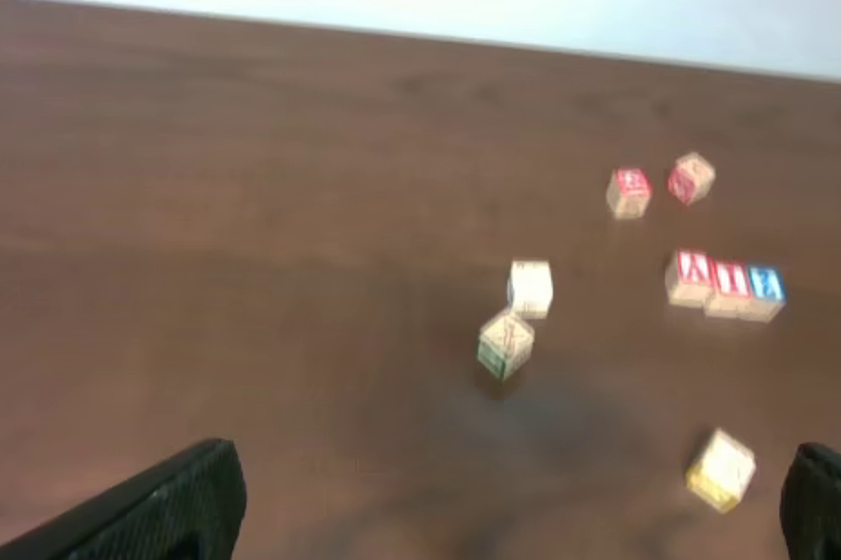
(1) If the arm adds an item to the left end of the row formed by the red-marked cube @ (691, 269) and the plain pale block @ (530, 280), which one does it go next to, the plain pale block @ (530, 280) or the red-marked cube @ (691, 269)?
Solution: The plain pale block
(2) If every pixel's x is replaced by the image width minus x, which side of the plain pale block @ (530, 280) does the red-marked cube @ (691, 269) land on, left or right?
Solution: Left
